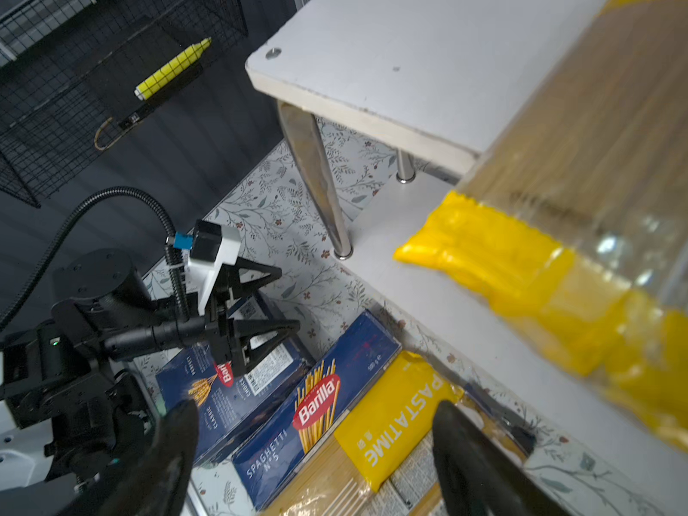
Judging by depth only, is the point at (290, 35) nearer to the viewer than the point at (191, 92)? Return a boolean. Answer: True
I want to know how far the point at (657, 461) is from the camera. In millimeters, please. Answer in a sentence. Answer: It's about 298 mm away.
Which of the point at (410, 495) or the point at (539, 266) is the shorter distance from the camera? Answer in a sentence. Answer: It's the point at (539, 266).
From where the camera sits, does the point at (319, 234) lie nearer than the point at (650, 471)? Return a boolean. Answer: False
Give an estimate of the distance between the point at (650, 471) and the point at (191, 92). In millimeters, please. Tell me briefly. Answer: Just about 781 mm.
